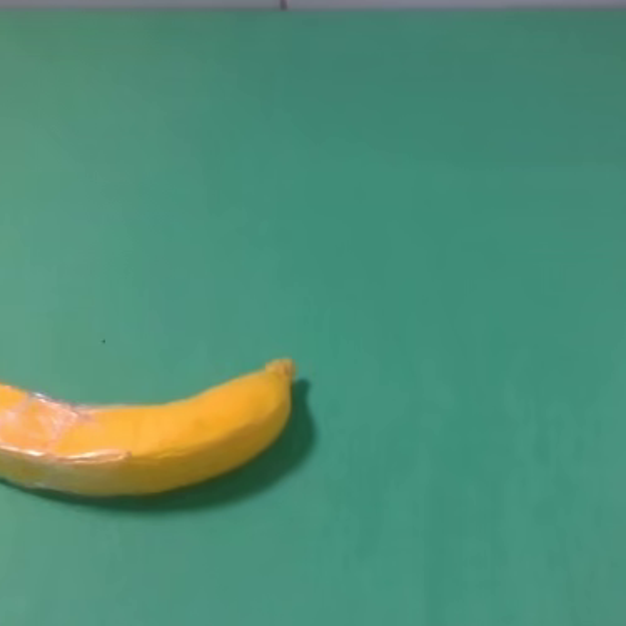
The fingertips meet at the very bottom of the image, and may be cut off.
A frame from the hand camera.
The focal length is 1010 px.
<question>What advance is still needed to bring the fingertips level with the banana?
Options: 42.4 cm | 10.4 cm | 26.5 cm | 16.6 cm</question>
<answer>26.5 cm</answer>
<question>I need to center on the banana. Shift left or right?
Options: right | left</question>
<answer>left</answer>
